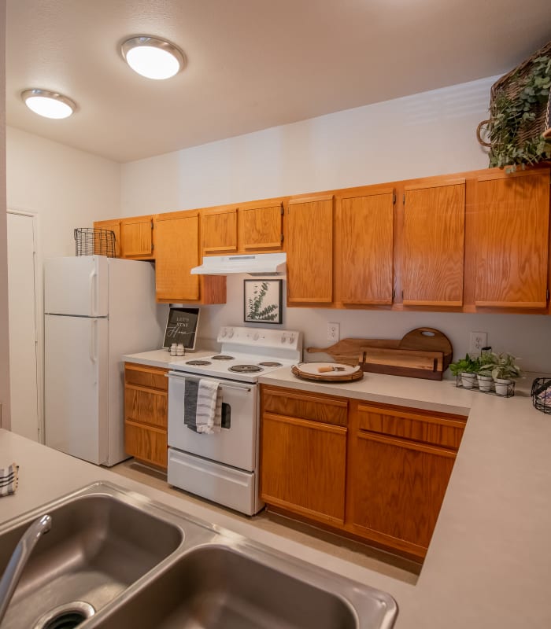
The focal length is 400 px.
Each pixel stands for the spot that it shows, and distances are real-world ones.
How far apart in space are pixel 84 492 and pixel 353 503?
1.63 meters

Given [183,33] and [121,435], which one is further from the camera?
[121,435]

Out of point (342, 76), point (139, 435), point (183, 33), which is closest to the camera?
point (183, 33)

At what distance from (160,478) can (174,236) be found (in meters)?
1.92

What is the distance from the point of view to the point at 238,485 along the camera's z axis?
2521 mm

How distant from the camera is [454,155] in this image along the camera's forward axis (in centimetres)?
246

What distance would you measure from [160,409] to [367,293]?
1.78 meters

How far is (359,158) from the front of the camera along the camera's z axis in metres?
2.79

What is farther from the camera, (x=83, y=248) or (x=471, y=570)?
(x=83, y=248)

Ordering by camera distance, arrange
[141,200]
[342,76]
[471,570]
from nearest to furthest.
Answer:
[471,570]
[342,76]
[141,200]

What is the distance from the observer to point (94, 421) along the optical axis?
3133 millimetres

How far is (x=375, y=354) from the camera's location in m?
2.63

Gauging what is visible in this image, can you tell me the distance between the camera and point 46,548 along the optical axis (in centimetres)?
95

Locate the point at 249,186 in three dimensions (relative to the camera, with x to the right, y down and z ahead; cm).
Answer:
(-22, -106, 328)

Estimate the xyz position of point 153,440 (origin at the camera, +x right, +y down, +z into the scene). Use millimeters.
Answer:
(-945, 982, 3074)

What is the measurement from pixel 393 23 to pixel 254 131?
59.7 inches

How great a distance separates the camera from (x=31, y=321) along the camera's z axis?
3.33 m

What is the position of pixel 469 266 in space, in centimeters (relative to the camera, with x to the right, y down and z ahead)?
(106, -26, 215)

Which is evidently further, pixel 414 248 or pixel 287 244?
pixel 287 244

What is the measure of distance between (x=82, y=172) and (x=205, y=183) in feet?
3.94

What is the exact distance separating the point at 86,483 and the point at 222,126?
283 cm

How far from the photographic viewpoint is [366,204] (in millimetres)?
2418

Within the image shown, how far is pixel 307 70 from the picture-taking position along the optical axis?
2.31 metres
